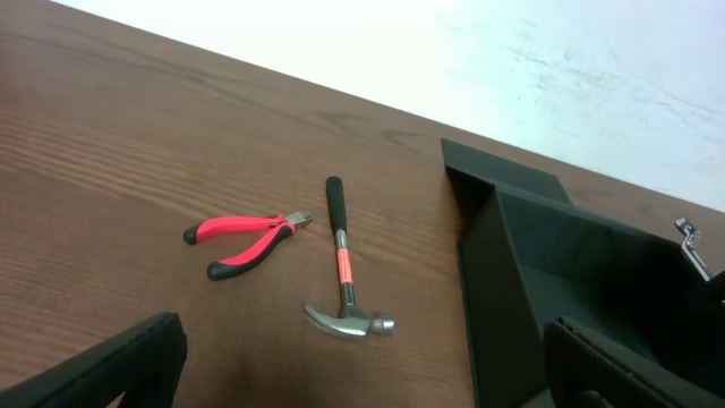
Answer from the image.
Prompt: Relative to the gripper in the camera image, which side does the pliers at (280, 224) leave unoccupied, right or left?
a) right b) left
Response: a

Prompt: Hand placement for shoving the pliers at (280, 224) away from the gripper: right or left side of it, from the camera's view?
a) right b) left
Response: a

